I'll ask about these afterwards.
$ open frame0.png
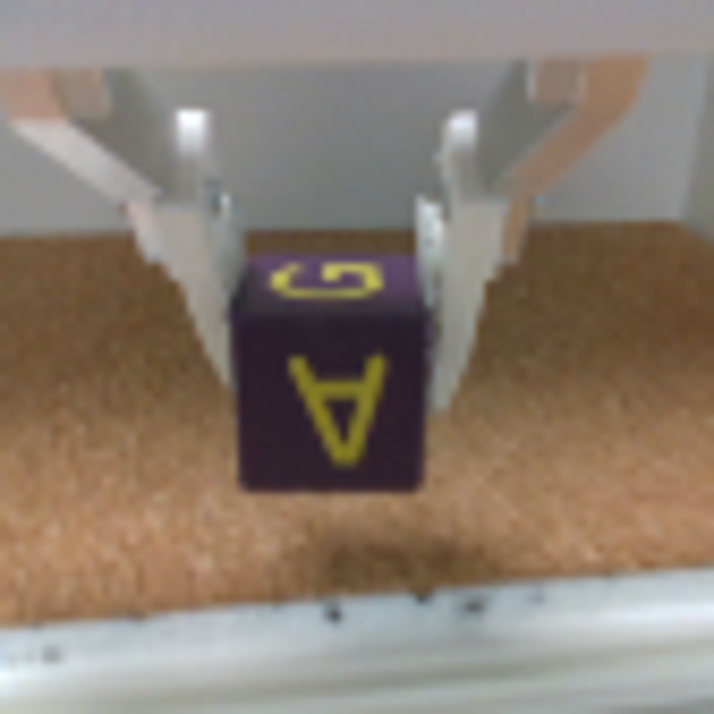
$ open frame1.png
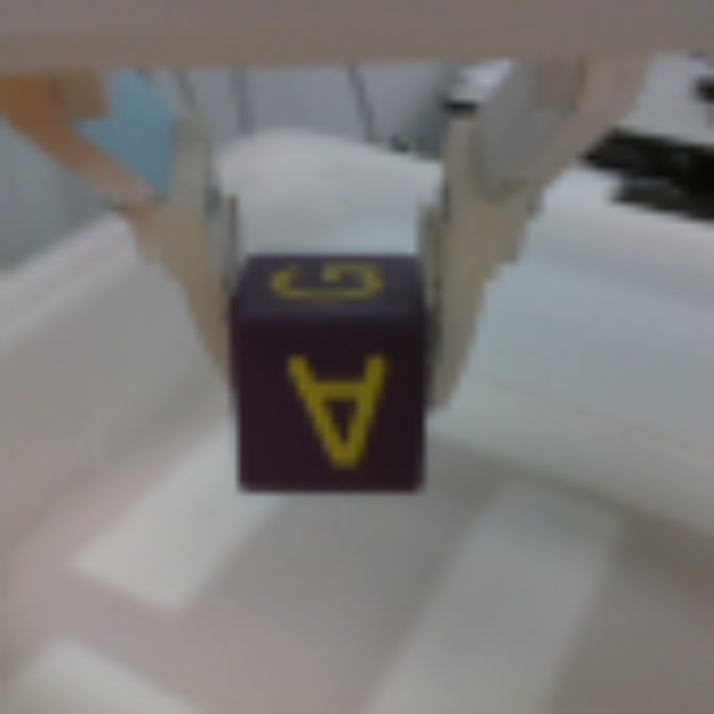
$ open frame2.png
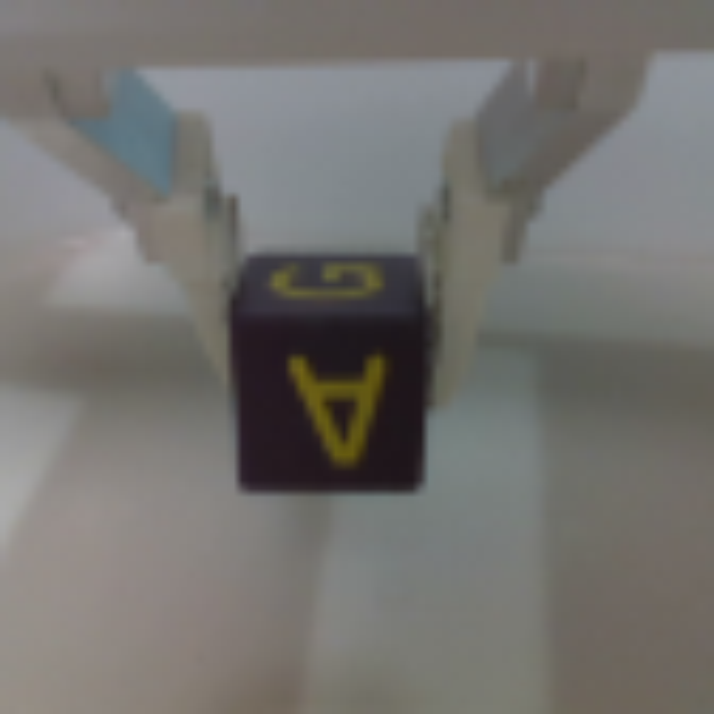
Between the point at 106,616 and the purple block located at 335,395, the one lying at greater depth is the point at 106,616.
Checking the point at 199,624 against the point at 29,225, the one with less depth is the point at 199,624.
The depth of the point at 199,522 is 21.3 centimetres.
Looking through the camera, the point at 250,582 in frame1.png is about 32.6 centimetres away.
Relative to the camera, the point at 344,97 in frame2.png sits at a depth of 28.7 centimetres.
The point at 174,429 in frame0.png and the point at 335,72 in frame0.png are 23.8 centimetres apart.
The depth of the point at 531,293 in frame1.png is 39.4 centimetres.
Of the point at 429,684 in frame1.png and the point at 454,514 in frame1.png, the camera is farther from the point at 454,514 in frame1.png.
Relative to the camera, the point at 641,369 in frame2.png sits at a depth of 25.1 centimetres.
